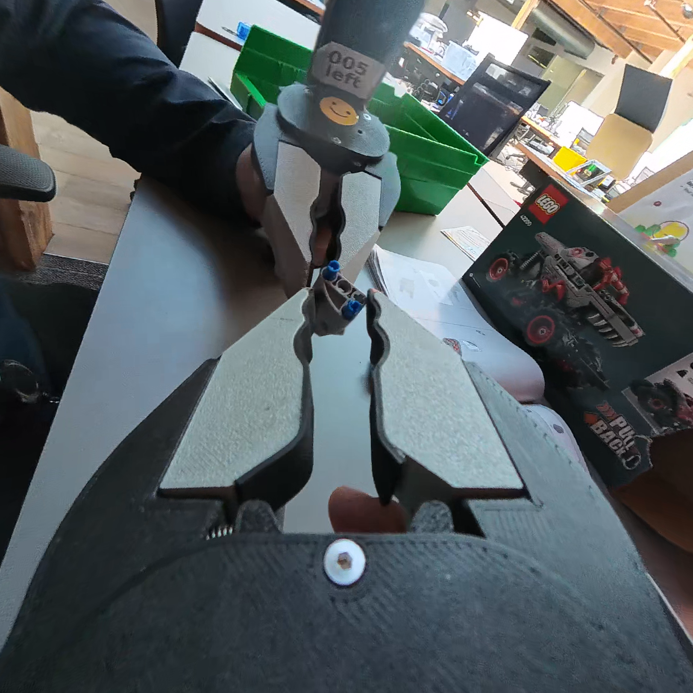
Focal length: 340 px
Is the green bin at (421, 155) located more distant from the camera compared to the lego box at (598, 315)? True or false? true
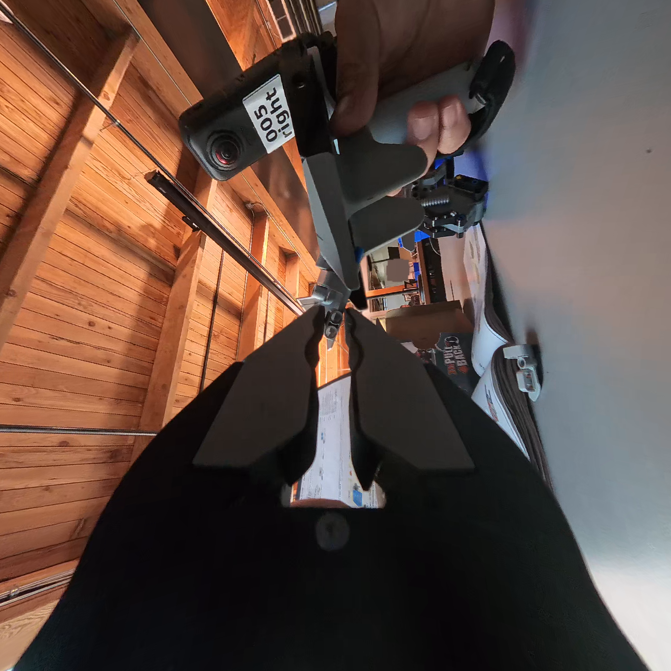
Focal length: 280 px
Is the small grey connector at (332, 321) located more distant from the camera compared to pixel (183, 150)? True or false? false
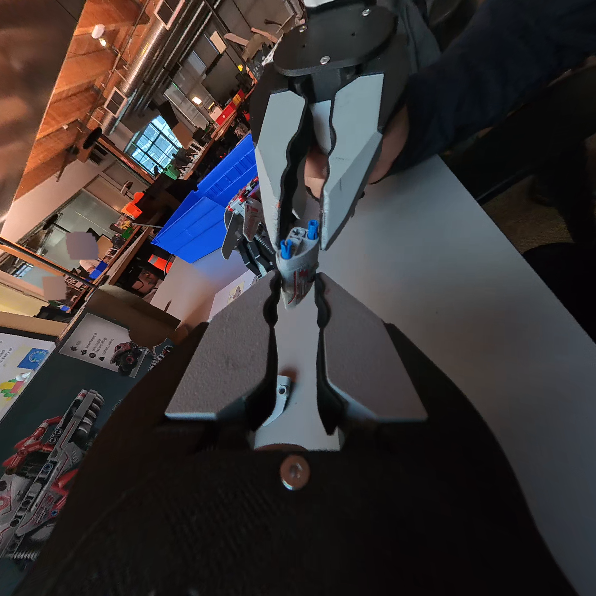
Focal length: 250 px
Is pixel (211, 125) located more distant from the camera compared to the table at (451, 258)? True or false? true
